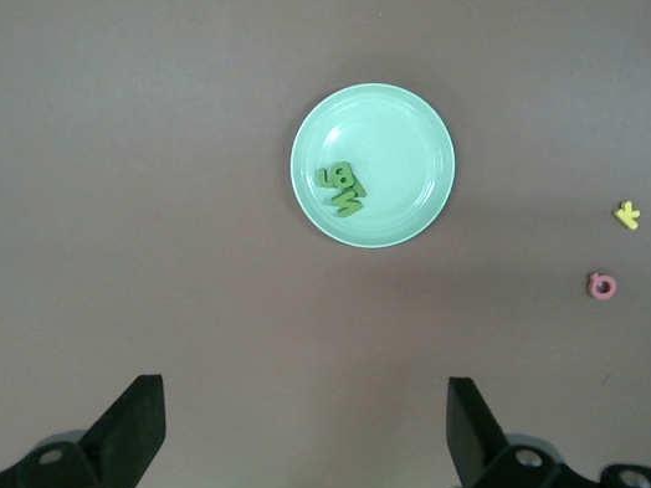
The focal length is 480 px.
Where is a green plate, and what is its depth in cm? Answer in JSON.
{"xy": [377, 127], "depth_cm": 60.1}
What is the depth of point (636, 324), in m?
0.646
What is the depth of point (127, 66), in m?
0.596
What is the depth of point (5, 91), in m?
0.603
